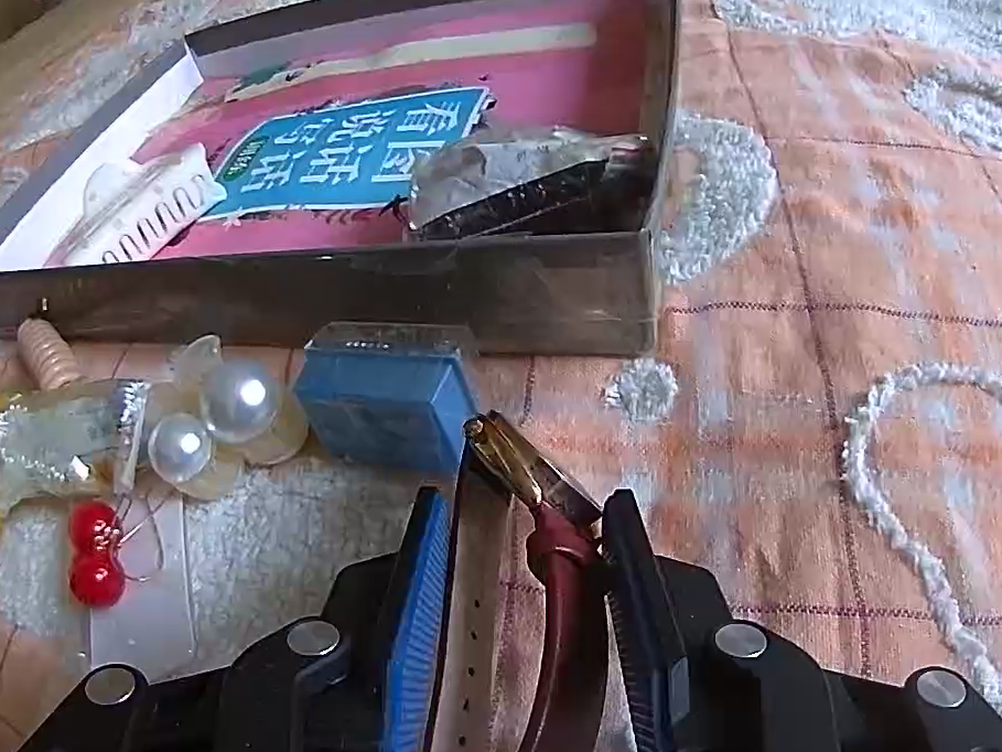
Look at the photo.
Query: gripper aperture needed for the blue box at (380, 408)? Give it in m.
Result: 0.045 m or so.
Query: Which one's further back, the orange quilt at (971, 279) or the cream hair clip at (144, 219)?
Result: The cream hair clip is the more distant one.
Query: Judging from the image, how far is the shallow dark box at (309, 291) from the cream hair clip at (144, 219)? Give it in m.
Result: My estimate is 0.116 m.
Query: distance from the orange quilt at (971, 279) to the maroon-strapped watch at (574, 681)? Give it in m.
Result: approx 0.151 m
